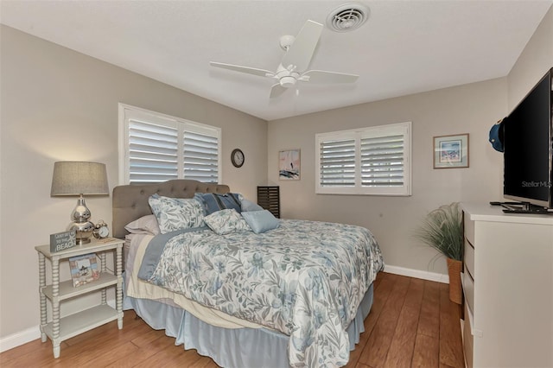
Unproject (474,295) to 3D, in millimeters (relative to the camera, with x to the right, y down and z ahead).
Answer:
(1087, 613, 1381)

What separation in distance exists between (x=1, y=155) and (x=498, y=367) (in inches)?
139

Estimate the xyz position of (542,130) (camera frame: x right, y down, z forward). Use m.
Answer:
(1.36, -0.27, 1.29)

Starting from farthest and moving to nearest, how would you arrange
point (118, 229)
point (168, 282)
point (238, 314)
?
point (118, 229) → point (168, 282) → point (238, 314)

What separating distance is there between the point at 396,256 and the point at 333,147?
6.14ft

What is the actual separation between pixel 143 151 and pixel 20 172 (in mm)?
1015

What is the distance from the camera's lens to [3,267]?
76.8 inches

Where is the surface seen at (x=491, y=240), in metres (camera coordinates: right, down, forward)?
(1.13, 0.30, 1.33)

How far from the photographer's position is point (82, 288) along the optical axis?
2.05m

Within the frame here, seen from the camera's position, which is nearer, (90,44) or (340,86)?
(90,44)

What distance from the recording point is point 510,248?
1280mm

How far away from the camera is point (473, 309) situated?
4.58 ft

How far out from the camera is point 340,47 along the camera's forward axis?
223 cm

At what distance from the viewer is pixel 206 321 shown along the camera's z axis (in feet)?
5.89

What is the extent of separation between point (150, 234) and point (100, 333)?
897 millimetres

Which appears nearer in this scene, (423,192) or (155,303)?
(155,303)

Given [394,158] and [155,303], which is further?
[394,158]

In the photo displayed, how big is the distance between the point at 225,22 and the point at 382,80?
197 cm

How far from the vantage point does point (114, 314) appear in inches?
86.8

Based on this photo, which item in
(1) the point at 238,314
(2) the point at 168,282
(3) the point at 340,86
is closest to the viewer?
(1) the point at 238,314

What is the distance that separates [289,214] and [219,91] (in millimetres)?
2394

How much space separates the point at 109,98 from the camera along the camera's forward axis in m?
2.56

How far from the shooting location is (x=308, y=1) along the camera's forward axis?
1.67 meters
